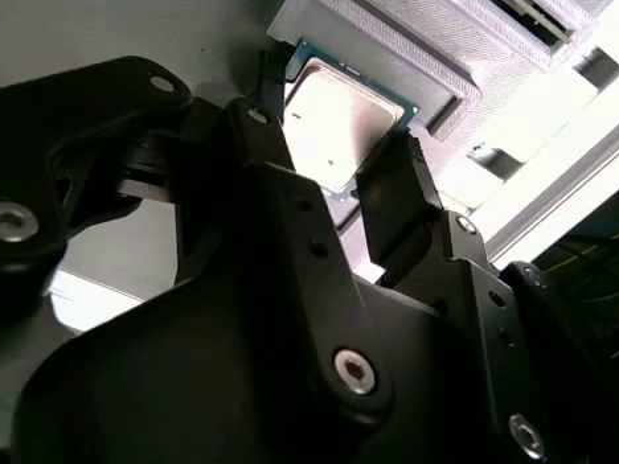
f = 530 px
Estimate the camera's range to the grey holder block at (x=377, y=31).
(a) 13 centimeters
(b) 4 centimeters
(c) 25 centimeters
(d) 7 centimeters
(a)

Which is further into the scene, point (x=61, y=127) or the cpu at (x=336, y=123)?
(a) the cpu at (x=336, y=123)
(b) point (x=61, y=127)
(a)

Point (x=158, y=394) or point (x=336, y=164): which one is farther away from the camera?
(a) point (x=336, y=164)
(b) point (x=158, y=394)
(a)

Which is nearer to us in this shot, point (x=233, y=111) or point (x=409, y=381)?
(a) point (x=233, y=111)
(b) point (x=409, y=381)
(b)

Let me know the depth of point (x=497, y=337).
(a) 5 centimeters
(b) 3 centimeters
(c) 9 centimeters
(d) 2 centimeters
(c)

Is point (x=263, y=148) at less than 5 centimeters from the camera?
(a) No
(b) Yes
(a)

